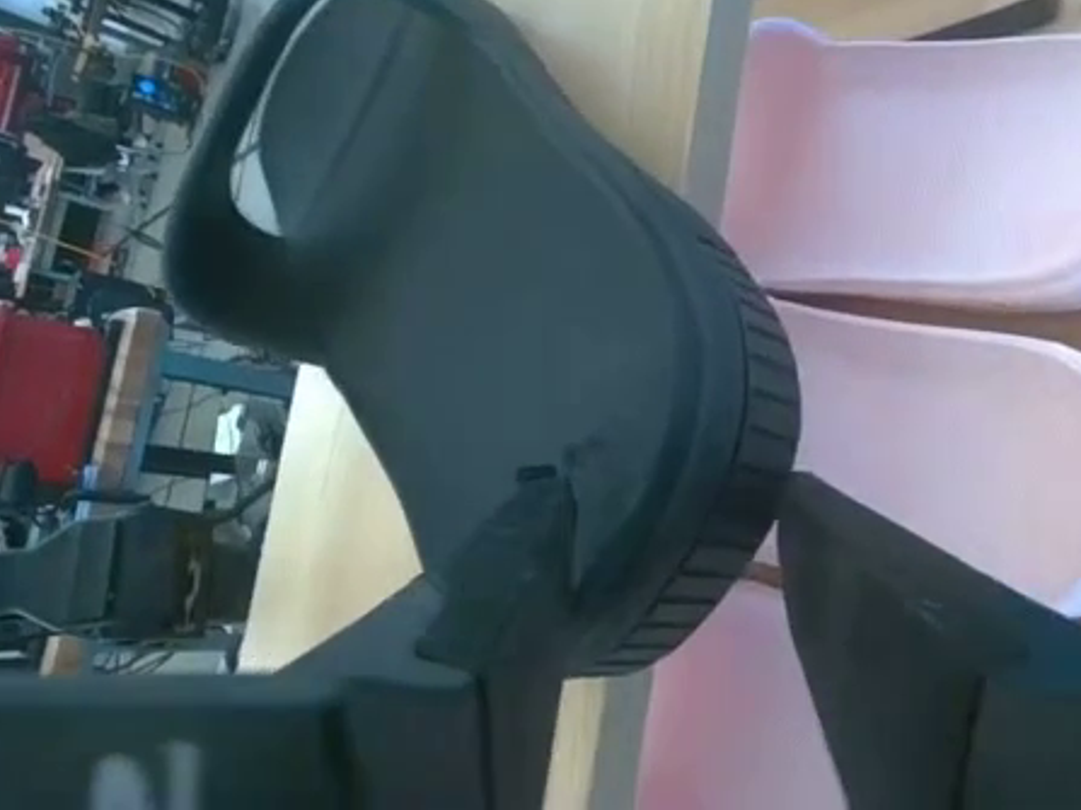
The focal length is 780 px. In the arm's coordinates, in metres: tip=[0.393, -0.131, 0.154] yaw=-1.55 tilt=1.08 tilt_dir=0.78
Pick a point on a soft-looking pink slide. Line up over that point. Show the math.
Soft-looking pink slide: pixel (970, 172)
Where the gripper would land: (694, 507)
Error right in the image ≈ -0.013 m (measured parallel to the ground, though from here the point appears right of the landing spot)
Error up in the image ≈ 0.113 m
Image right, in the arm's axes = (cos(yaw), sin(yaw)) = (cos(-1.55), sin(-1.55)) = (0.021, -1.000)
Image up, in the arm's axes = (-sin(yaw), cos(yaw)) = (1.000, 0.021)
Move = error right * image right + error up * image up = -0.013 * (0.021, -1.000) + 0.113 * (1.000, 0.021) = (0.113, 0.015) m
New position = tip + move = (0.393, -0.131) + (0.113, 0.015) = (0.506, -0.116) m
Length of the move = sqrt(0.113^2 + 0.015^2) = 0.114 m
Lined up already (within 0.02 m)? 0.114 >= 0.02, so no
